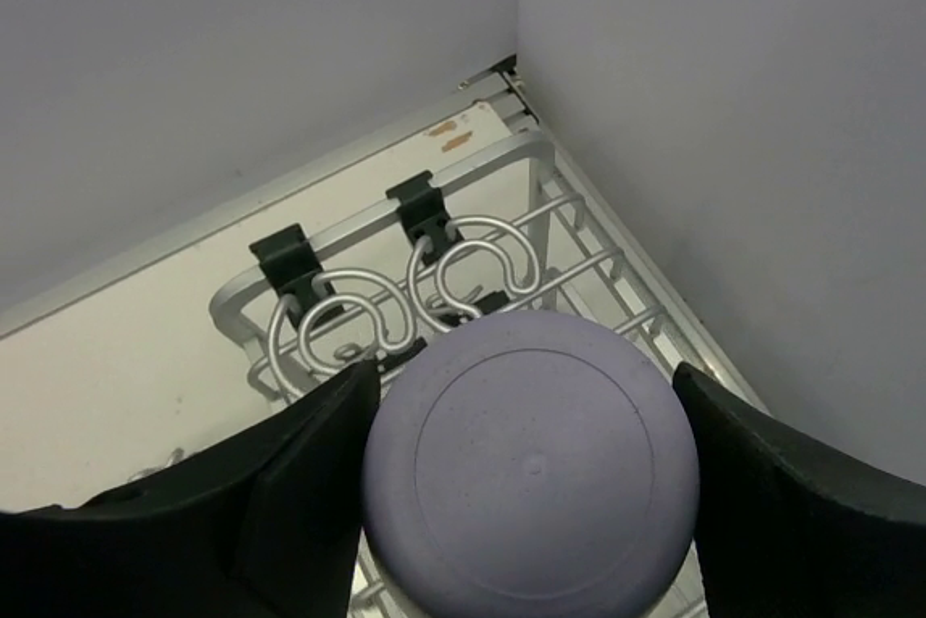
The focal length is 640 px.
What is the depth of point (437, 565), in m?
0.097
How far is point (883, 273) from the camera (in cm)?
33.0
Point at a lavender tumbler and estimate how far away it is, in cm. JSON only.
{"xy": [533, 470], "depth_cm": 10.6}
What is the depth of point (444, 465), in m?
0.105
